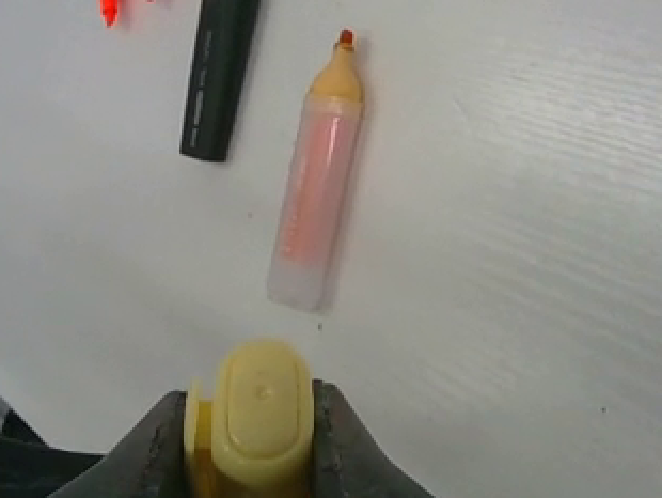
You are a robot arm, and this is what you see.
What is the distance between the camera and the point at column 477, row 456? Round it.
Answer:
Depth: 27 cm.
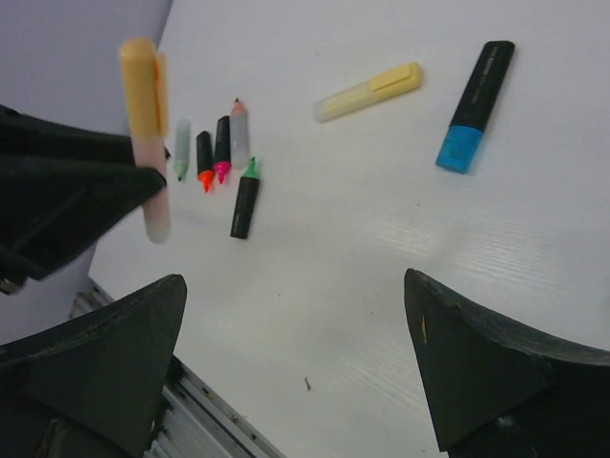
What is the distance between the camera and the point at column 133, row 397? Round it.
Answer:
Depth: 10 cm.
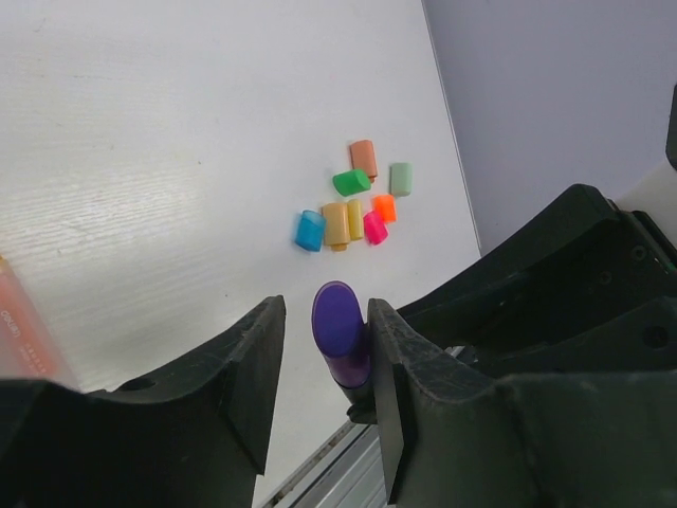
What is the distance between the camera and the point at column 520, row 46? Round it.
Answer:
Depth: 63 cm.
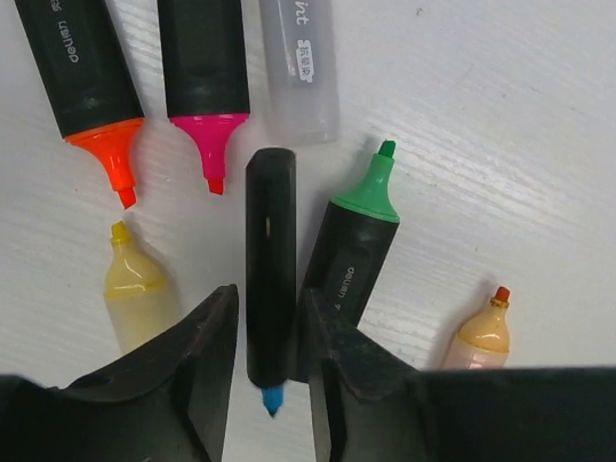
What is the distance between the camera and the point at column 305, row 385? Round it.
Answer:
Depth: 19 cm.
